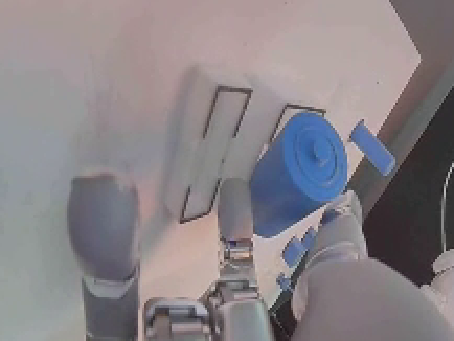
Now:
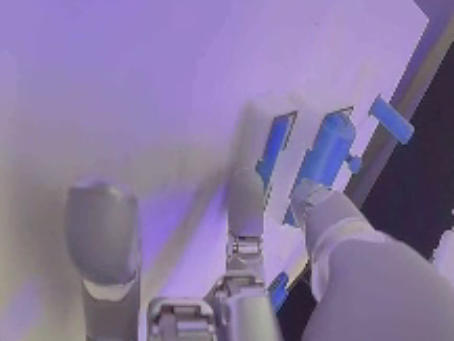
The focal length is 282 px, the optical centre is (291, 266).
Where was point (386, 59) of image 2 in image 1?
[371, 84]
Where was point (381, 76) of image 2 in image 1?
[368, 105]
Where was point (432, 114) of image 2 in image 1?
[418, 168]
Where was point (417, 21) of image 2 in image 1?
[409, 56]
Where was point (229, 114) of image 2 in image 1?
[168, 73]
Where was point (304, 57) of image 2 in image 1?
[271, 38]
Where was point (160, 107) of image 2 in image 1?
[76, 33]
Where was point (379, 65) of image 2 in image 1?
[364, 89]
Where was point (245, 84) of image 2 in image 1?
[192, 43]
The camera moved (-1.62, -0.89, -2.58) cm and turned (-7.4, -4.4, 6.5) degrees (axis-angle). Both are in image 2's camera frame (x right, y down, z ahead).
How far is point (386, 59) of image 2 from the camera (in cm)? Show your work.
In image 1: (371, 84)
Lens distortion: too large to triangulate
Estimated depth ≈ 21.0 cm
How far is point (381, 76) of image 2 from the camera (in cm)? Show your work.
In image 1: (368, 105)
Lens distortion: too large to triangulate
Estimated depth ≈ 22.5 cm
